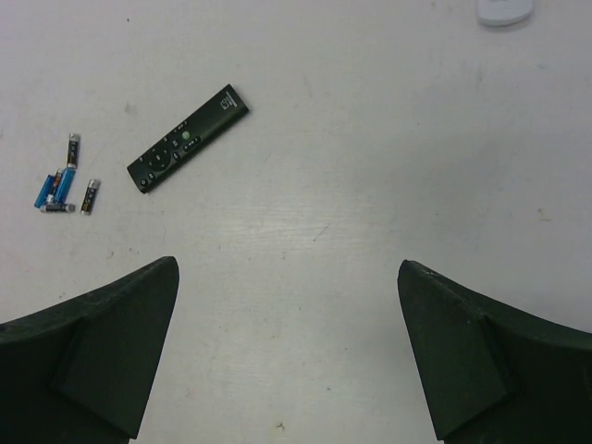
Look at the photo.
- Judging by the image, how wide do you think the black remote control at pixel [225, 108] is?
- Best guess: 37 millimeters.
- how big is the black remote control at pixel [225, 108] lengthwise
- Around 149 millimeters long.
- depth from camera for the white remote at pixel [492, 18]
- About 333 millimeters.
